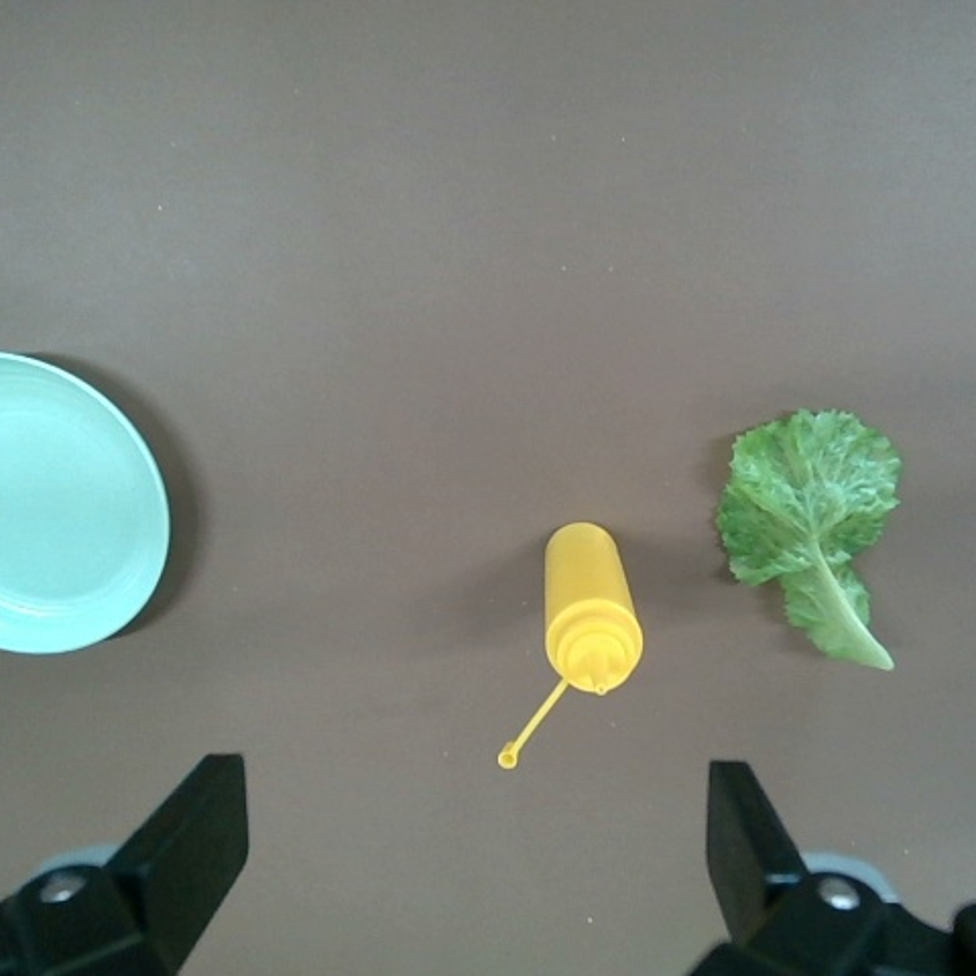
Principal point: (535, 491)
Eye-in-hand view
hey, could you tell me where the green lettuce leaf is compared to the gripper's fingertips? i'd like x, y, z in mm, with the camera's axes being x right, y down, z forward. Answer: 180, -55, 324
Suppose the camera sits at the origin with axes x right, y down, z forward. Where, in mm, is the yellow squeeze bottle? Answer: 27, 66, 377
